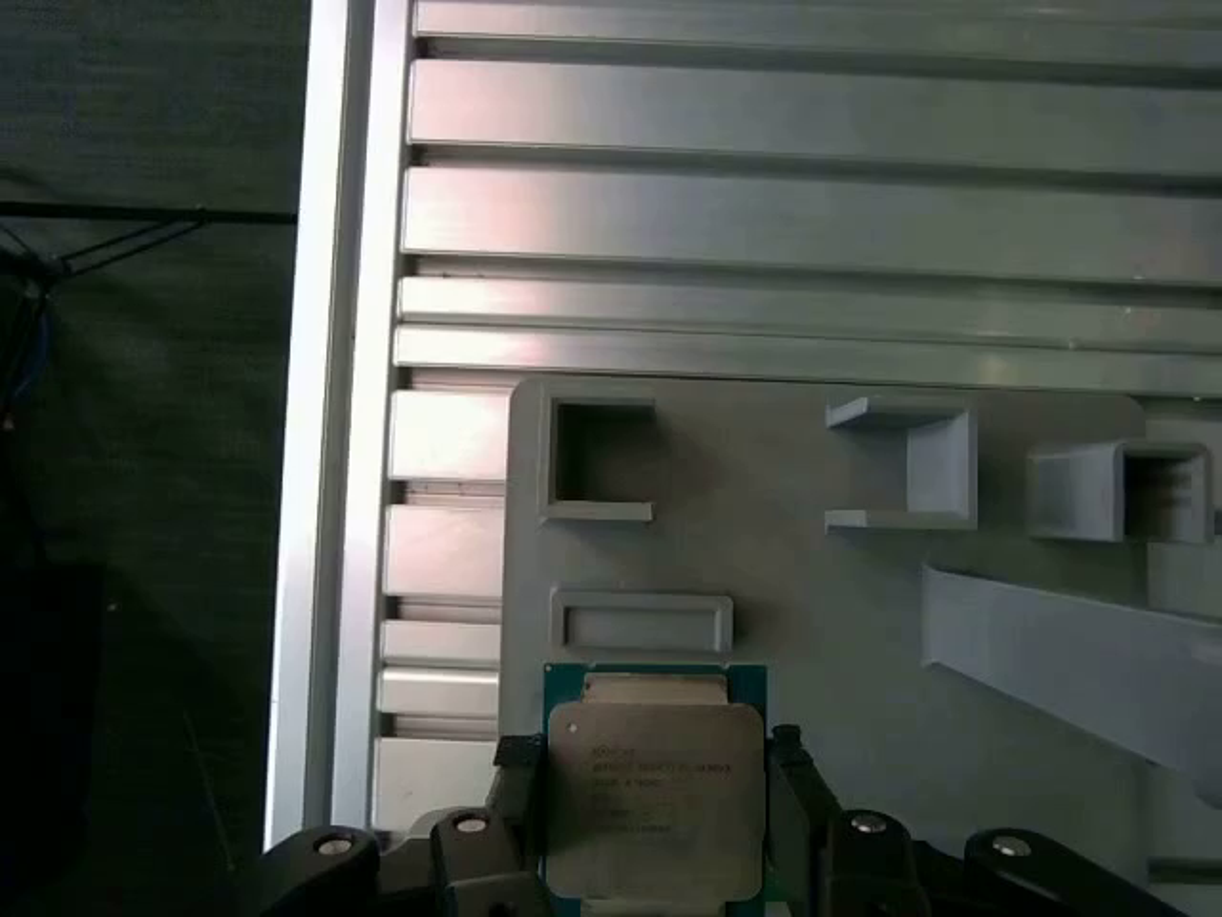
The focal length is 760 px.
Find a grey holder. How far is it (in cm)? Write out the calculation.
Location: (1152, 497)
Edge pixels: (1119, 541), (1121, 440)
Size in the image = √((1121 − 1119)² + (541 − 440)²) = 101 px
Actual size ≈ 2.9 cm
Depth = focal length × actual size / size in the image = 760 × 2.9 / 101 = 21.8 cm
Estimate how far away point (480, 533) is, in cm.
26.2
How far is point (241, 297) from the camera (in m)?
1.13
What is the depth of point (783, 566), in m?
0.25
